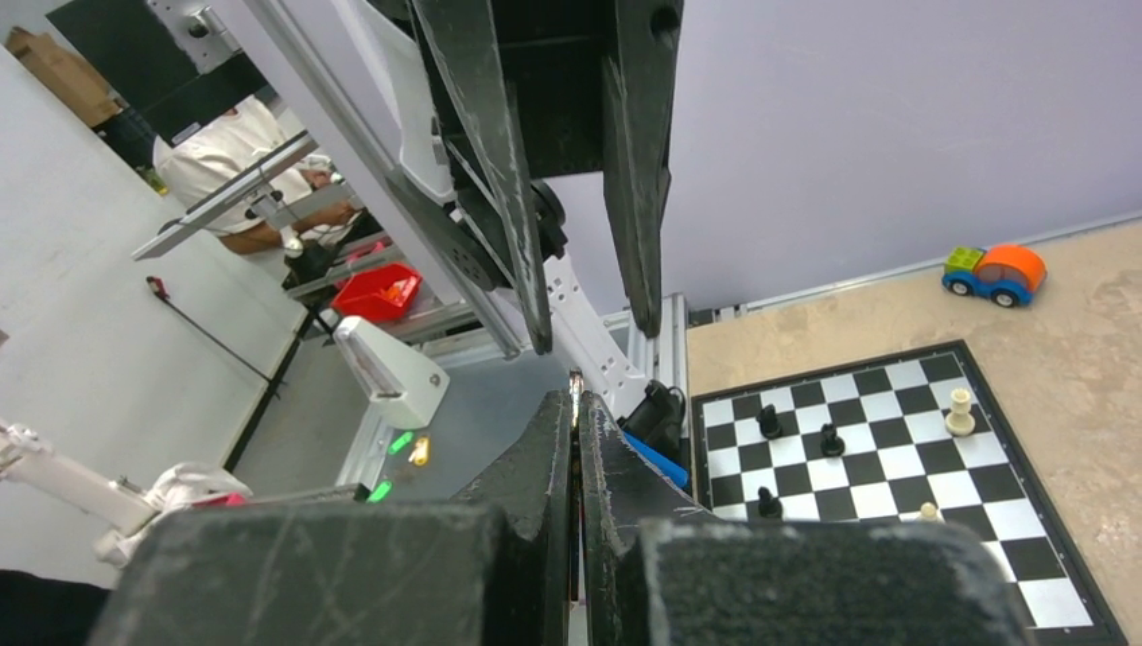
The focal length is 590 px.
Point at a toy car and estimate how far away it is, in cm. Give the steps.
Location: (1001, 272)
Endpoints: (994, 248), (994, 302)
Apparent span = 302 - 248 = 54 px
Actual span ≈ 6.4 cm
Depth = focal length × actual span / apparent span = 590 × 6.4 / 54 = 69.9 cm
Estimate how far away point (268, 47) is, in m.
0.794
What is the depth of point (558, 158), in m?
0.204
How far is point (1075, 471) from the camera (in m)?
0.536
